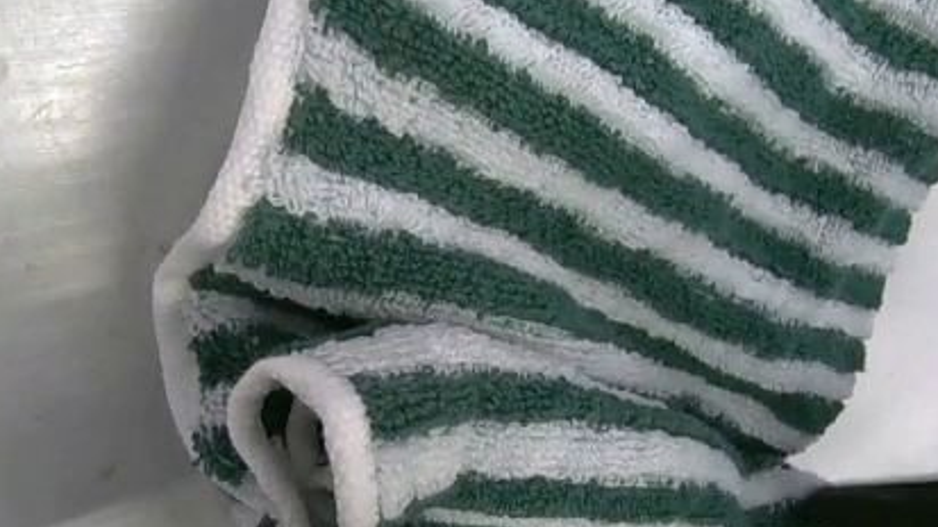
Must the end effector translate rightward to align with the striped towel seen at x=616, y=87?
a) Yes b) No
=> a) Yes
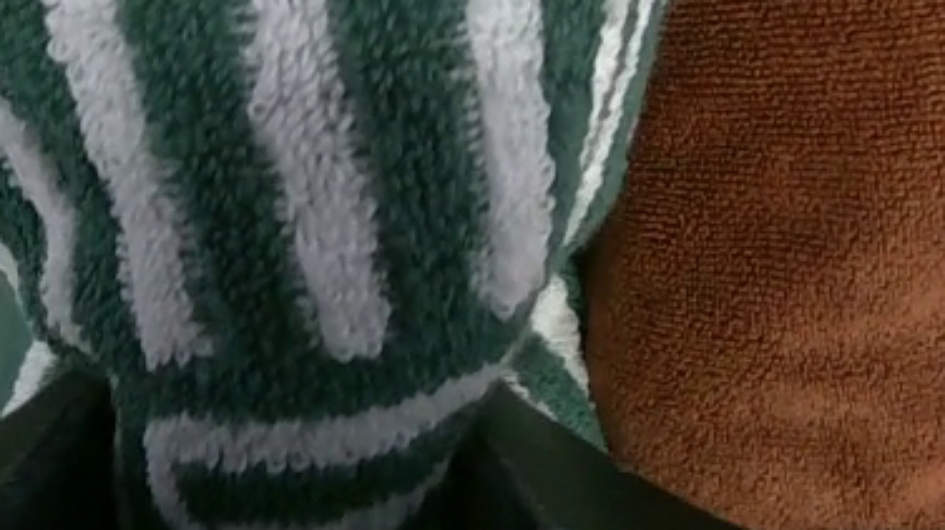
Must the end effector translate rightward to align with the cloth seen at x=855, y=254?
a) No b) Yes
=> b) Yes
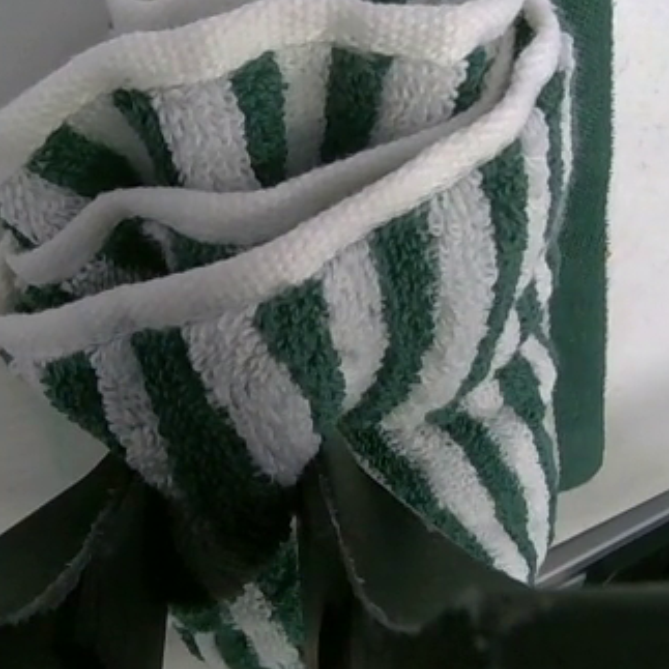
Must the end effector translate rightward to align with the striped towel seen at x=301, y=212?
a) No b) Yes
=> b) Yes
